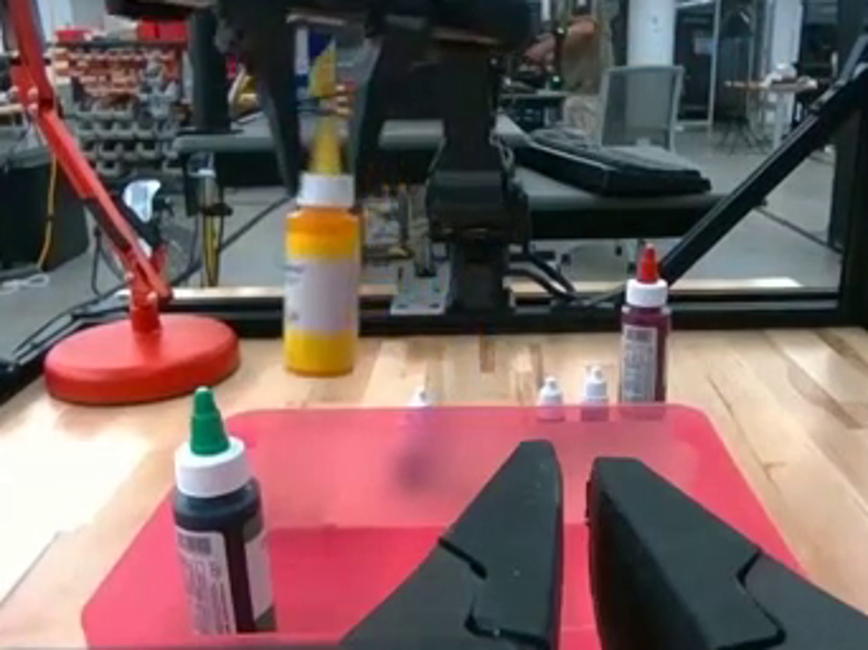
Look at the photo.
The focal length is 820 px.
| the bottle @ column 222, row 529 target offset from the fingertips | Left 129 mm, down 136 mm and forward 196 mm |
